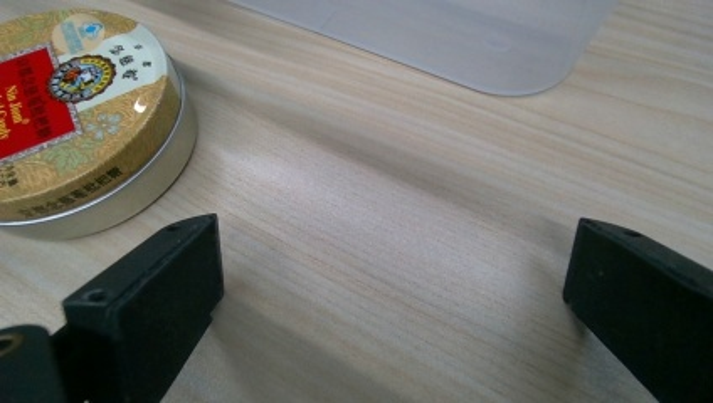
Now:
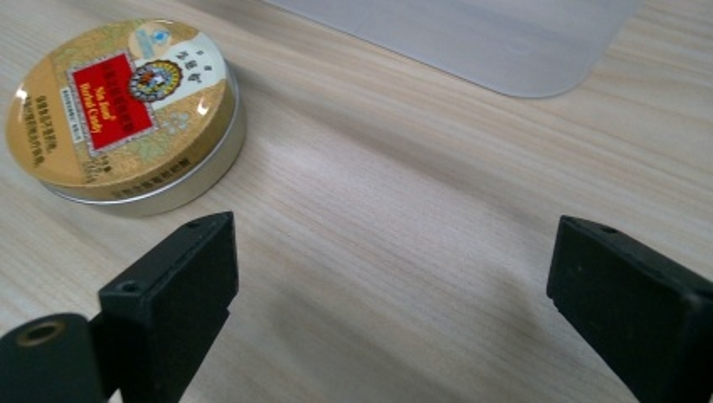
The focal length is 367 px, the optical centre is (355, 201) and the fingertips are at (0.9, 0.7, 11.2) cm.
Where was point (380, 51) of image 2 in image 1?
[349, 49]
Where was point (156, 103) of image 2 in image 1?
[81, 104]
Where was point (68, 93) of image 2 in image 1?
out of view
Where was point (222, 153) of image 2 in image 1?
[165, 162]
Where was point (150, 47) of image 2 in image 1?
[78, 41]
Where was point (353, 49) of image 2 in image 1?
[319, 48]
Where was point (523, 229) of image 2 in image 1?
[513, 238]
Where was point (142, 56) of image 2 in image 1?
[67, 50]
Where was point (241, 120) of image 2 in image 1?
[189, 124]
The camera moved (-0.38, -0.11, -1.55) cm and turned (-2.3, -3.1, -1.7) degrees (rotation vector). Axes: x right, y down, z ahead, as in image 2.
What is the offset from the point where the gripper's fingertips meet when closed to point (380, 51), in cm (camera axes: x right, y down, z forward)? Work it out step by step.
In image 1: (349, 49)
Lens distortion: small
Corrected for the turn = (349, 49) rotated by (2.3, 3.1, 1.7) degrees = (374, 31)
Parallax in y = 31 - 51 = -20 px
Pixels from centre = 31 - 201 = -170 px
Depth = (focal length * move down - pixels from centre * move ahead) / parallax = (367 * (-0.11) - (-170) * (-1.55)) / (-20) = (-40.37 - 263.5) / (-20) = -303.87 / (-20) = 15.2 cm
Right of the camera = (x - centre x) * depth / focal length = (380 - 355) * 15.2 / 367 = 1.0 cm
Down from the camera = (y - centre y) * depth / focal length = (51 - 201) * 15.2 / 367 = -6.2 cm
Offset = (right, down, depth) - fingertips = (1.0, -6.2, 15.2) - (0.9, 0.7, 11.2) = (0.1, -6.9, 4.0) cm
Between the fingers? no
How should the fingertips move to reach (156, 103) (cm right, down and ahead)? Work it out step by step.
In image 1: (81, 104)
Lens distortion: small
Corrected for the turn = (81, 104) rotated by (2.3, 3.1, 1.7) degrees = (111, 84)
Parallax in x = 111 - 156 = -45 px
Pixels from centre = 111 - 355 = -244 px
Depth = (focal length * move right - pixels from centre * move ahead) / parallax = (367 * (-0.38) - (-244) * (-1.55)) / (-45) = (-139.46 - 378.2) / (-45) = -517.66 / (-45) = 11.5 cm
Right of the camera = (x - centre x) * depth / focal length = (156 - 355) * 11.5 / 367 = -6.2 cm
Down from the camera = (y - centre y) * depth / focal length = (103 - 201) * 11.5 / 367 = -3.1 cm
Offset = (right, down, depth) - fingertips = (-6.2, -3.1, 11.5) - (0.9, 0.7, 11.2) = (-7.1, -3.8, 0.3) cm
Between the fingers? no
